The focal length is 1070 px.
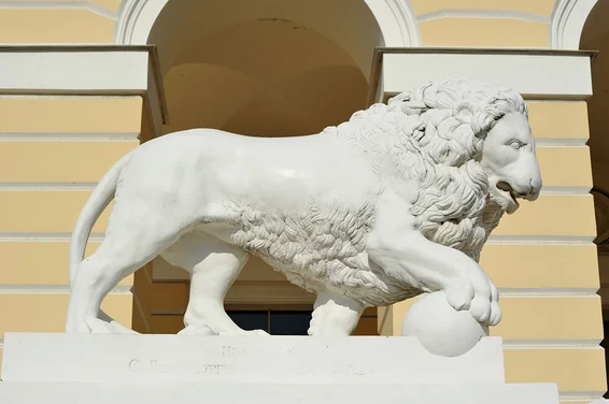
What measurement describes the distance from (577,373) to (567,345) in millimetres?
192

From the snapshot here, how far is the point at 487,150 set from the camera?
165 inches

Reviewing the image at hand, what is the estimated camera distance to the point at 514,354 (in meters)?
7.00

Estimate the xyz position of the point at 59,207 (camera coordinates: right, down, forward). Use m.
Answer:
(-1.65, 0.04, 7.24)

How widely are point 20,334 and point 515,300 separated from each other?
4.11m

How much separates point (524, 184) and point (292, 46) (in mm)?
5596

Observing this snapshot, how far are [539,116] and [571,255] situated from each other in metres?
1.03

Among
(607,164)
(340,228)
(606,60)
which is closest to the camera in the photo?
(340,228)

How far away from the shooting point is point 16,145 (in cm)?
741

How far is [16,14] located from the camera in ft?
25.3

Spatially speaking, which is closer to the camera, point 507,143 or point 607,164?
point 507,143

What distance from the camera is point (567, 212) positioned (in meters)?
7.39

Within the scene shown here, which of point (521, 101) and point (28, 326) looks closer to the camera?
point (521, 101)

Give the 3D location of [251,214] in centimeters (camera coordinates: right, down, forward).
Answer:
(-21, 5, 418)

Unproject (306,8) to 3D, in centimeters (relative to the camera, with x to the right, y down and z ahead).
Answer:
(1, -153, 844)

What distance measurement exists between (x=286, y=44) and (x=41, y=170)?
9.68ft

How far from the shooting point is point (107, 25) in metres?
7.67

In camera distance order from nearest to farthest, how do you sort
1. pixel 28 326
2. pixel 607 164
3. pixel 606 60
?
pixel 28 326 < pixel 606 60 < pixel 607 164

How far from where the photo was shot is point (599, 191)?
38.3 ft

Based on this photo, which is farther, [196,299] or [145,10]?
[145,10]

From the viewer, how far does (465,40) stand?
7.70 m

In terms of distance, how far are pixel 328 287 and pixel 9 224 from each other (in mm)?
3617

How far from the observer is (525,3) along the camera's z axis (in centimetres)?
783
